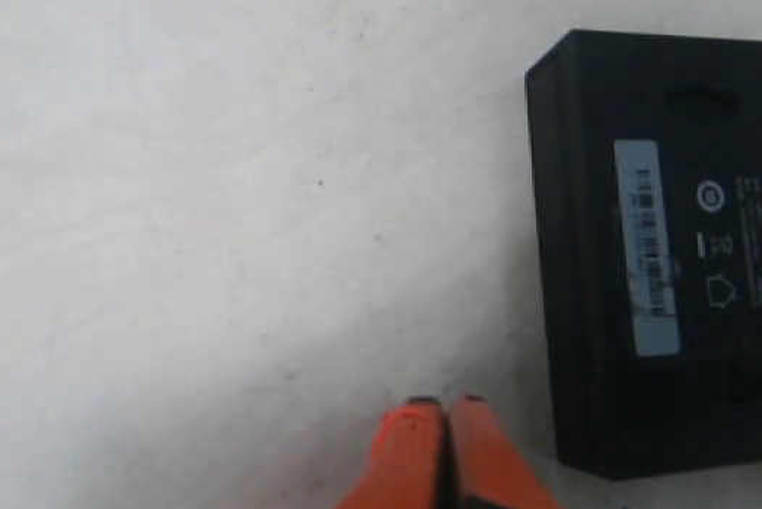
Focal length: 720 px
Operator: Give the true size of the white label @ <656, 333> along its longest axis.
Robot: Around 3.9 cm
